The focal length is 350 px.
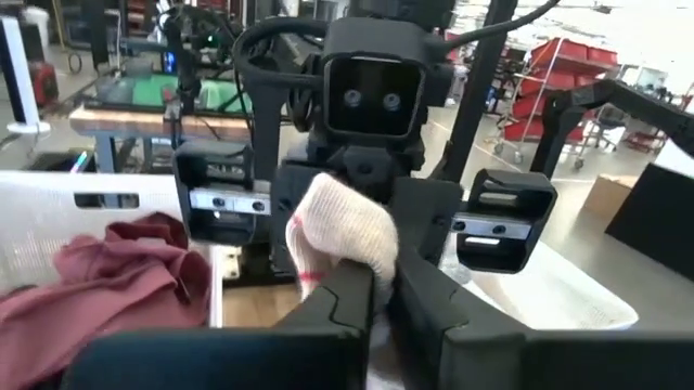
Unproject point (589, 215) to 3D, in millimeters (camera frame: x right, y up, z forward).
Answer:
(2547, -181, 3690)

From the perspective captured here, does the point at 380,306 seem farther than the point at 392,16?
No

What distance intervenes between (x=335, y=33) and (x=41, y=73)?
459.9cm

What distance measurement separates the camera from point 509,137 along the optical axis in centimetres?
513.3

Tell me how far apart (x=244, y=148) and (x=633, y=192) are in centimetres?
397.9

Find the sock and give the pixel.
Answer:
[326,260]

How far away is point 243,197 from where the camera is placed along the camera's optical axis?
0.579ft

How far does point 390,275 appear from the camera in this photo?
89mm

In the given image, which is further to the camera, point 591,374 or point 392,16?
point 392,16

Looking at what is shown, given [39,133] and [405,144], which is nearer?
[405,144]

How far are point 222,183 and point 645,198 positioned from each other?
12.824 ft

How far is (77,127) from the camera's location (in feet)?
4.318

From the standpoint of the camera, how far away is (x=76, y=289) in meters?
0.349

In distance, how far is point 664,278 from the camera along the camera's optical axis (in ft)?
9.038

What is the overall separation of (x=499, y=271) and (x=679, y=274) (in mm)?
3732

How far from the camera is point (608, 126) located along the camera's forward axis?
5033 millimetres

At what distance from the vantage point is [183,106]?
4.995ft

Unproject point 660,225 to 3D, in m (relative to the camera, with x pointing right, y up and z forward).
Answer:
(2.623, -0.235, 2.921)
